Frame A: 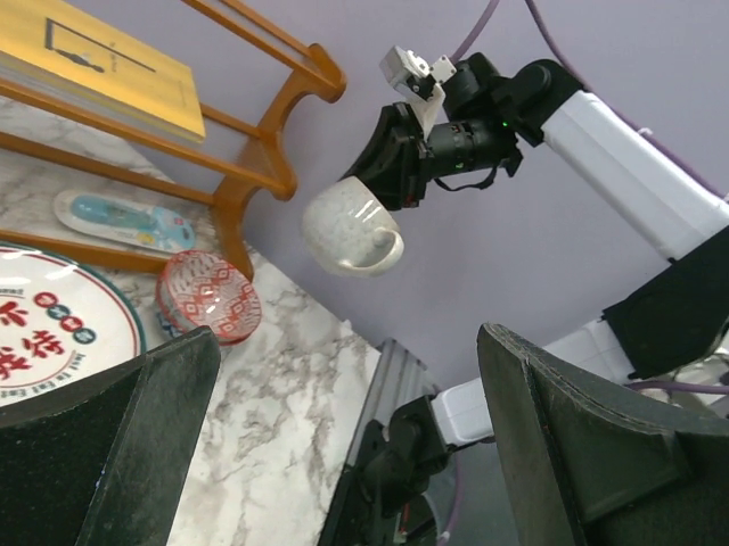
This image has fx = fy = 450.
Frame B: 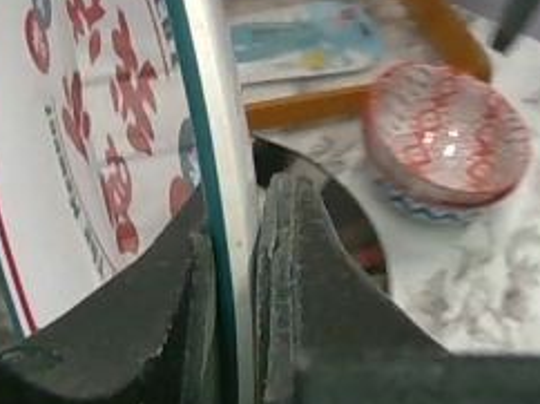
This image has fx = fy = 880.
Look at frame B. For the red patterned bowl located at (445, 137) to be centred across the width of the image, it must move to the left.
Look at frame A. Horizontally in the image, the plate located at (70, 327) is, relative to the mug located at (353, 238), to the left.
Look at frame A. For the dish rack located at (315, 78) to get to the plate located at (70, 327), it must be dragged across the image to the left.
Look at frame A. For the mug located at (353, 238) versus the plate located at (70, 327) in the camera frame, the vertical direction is up.
